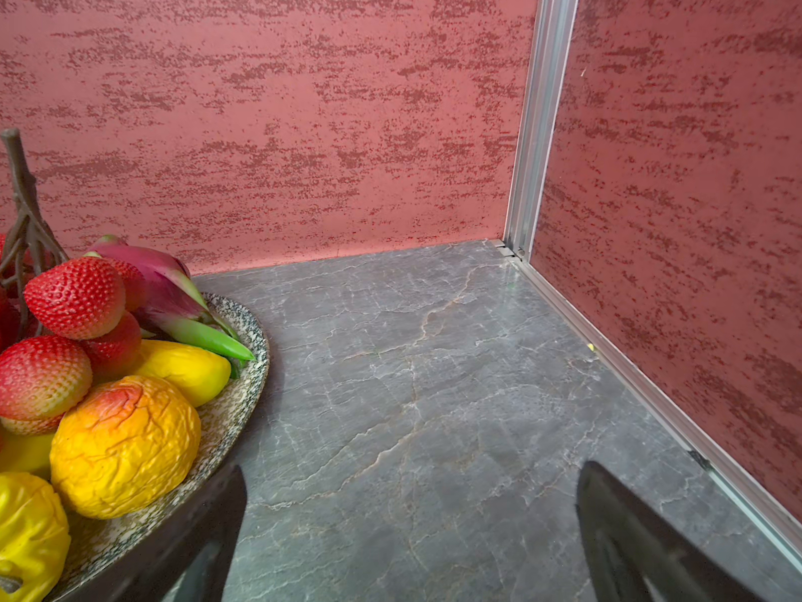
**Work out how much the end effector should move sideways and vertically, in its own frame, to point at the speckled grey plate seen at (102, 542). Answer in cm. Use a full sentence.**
It's 16.0 centimeters to the left and 9.9 centimeters down in the gripper's frame.

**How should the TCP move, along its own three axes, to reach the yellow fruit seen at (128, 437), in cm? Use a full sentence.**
You'd move 14.3 centimeters to the left, 5.1 centimeters down and 6.1 centimeters forward.

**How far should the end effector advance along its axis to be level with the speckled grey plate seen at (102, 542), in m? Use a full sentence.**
Moving straight along its axis, the tool tip reaches the level of the speckled grey plate seen at (102, 542) after 0.040 meters.

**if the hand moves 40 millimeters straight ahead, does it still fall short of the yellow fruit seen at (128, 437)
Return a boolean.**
true

